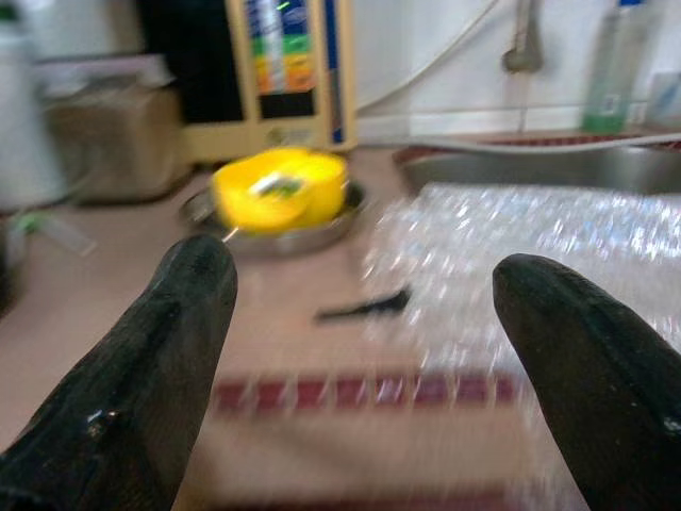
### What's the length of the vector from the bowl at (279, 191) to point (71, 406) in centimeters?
25.5 cm

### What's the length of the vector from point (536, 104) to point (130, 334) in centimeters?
75.9 cm

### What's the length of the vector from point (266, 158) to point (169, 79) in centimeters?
16.6 cm

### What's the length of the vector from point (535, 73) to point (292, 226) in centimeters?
55.5 cm

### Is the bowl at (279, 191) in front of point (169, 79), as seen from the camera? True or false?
true

